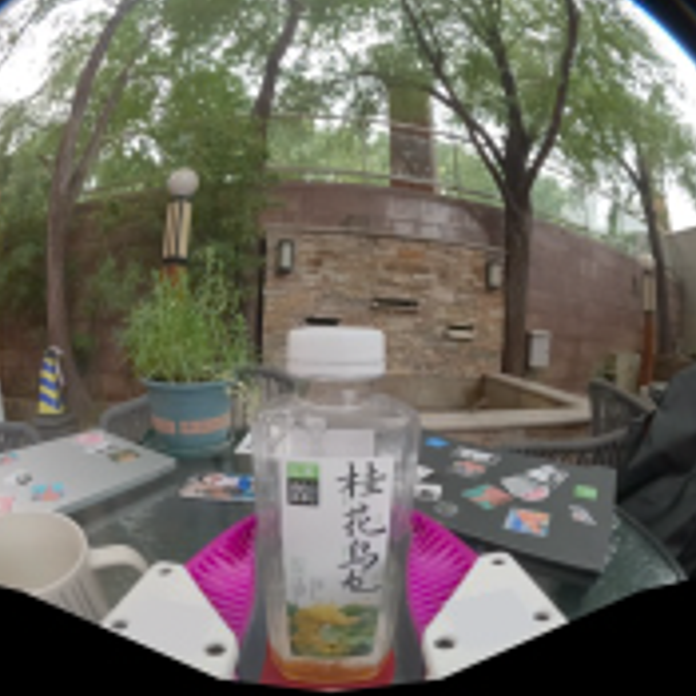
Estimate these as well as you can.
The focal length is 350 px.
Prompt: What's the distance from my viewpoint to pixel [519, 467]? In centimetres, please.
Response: I'd say 40.7 centimetres.

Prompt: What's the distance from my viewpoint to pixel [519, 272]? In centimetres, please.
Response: I'd say 337.5 centimetres.

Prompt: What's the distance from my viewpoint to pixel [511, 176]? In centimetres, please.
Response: I'd say 322.3 centimetres.

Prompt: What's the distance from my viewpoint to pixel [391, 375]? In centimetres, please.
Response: I'd say 330.5 centimetres.

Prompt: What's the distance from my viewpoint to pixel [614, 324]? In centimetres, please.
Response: I'd say 384.2 centimetres.

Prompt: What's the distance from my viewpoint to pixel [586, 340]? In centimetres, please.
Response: I'd say 375.8 centimetres.

